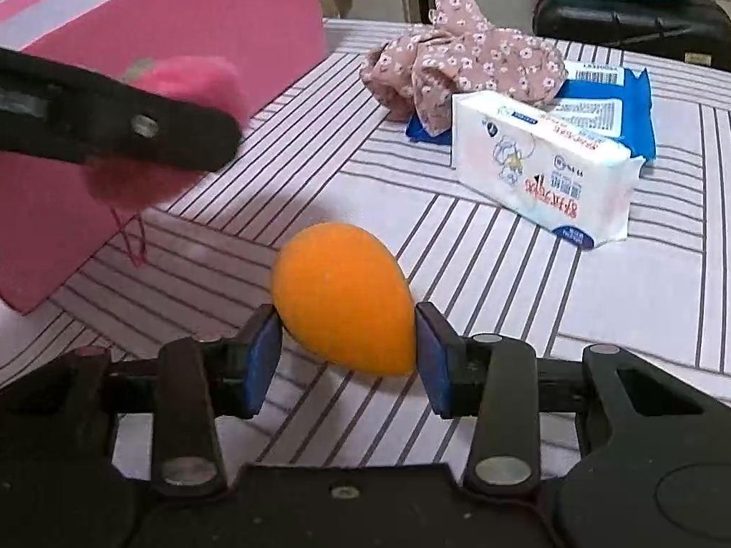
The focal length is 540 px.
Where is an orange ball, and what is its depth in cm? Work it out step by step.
Position in the image: (341, 294)
Opposite edges: (339, 223), (344, 366)
Apparent span = sqrt((344 - 339)**2 + (366 - 223)**2) = 143 px
Real span ~ 3.8 cm
Depth = focal length * real span / apparent span = 540 * 3.8 / 143 = 14.3 cm
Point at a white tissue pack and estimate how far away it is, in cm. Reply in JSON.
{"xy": [572, 180], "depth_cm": 19.3}
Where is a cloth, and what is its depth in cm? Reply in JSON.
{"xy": [417, 70], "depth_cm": 24.6}
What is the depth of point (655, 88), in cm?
29.3
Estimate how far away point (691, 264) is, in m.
0.184
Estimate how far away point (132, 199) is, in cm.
15.1
